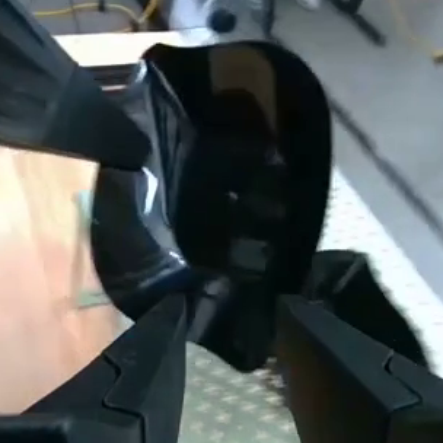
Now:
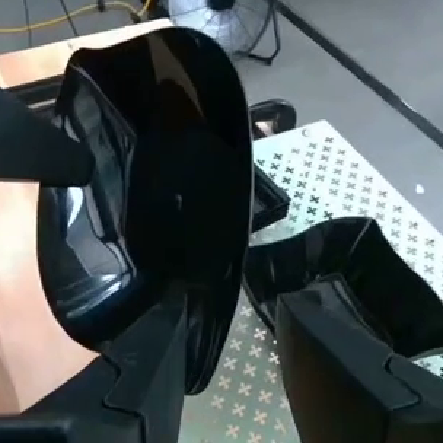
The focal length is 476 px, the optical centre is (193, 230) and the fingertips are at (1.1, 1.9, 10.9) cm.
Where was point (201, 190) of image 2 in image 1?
[257, 191]
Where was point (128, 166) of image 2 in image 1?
[183, 161]
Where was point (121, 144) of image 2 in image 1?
[178, 140]
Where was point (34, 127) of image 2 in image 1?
[104, 109]
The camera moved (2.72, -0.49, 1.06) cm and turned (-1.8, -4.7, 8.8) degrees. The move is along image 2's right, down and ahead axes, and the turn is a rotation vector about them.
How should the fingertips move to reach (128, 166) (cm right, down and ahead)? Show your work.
Match in image 1: (183, 161)
Lens distortion: small
Without the rotation = (183, 161) rotated by (1.8, 4.7, -8.8) degrees = (210, 145)
Disparity in x = 210 - 128 = 82 px
Pixels from centre = 210 - 193 = 17 px
Depth = (focal length * move right - pixels from centre * move ahead) / disparity = (476 * 2.72 - 17 * 1.06) / 82 = (1294.72 - 18.02) / 82 = 1276.7 / 82 = 15.6 cm
Right of the camera = (x - centre x) * depth / focal length = (128 - 193) * 15.6 / 476 = -2.1 cm
Down from the camera = (y - centre y) * depth / focal length = (166 - 230) * 15.6 / 476 = -2.1 cm
From the fingertips = (right, down, depth) - fingertips = (-2.1, -2.1, 15.6) - (1.1, 1.9, 10.9) = (-3.2, -4.0, 4.7) cm
Between the fingers? no
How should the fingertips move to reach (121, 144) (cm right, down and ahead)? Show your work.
Match in image 1: (178, 140)
Lens distortion: small
Without the rotation = (178, 140) rotated by (1.8, 4.7, -8.8) degrees = (202, 125)
Disparity in x = 202 - 121 = 81 px
Pixels from centre = 202 - 193 = 9 px
Depth = (focal length * move right - pixels from centre * move ahead) / disparity = (476 * 2.72 - 9 * 1.06) / 81 = (1294.72 - 9.54) / 81 = 1285.18 / 81 = 15.9 cm
Right of the camera = (x - centre x) * depth / focal length = (121 - 193) * 15.9 / 476 = -2.4 cm
Down from the camera = (y - centre y) * depth / focal length = (144 - 230) * 15.9 / 476 = -2.9 cm
From the fingertips = (right, down, depth) - fingertips = (-2.4, -2.9, 15.9) - (1.1, 1.9, 10.9) = (-3.5, -4.8, 5.0) cm
Between the fingers? no
